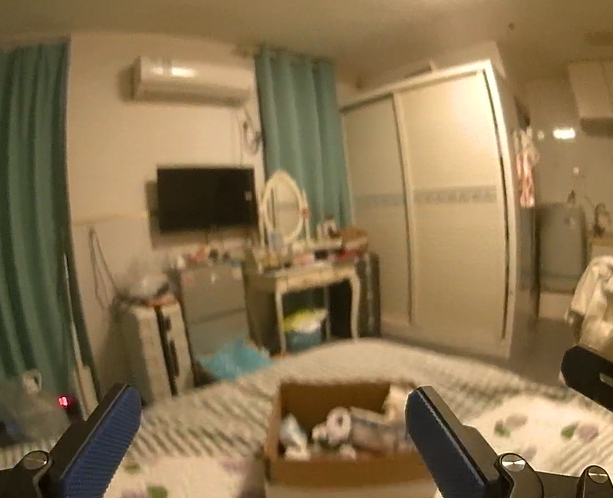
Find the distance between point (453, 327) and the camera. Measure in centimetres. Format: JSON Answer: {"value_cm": 243.4}
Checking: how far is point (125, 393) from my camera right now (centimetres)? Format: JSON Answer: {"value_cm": 9.4}
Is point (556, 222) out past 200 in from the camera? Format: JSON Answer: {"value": false}
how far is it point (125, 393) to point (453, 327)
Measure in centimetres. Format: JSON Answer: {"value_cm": 267.3}
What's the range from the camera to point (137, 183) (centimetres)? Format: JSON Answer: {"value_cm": 197.7}
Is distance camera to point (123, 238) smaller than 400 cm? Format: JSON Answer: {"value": true}
